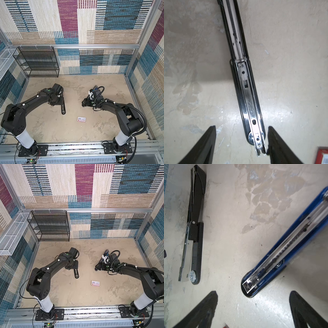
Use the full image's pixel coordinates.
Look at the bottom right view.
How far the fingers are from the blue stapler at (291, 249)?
6.4 cm in a straight line.
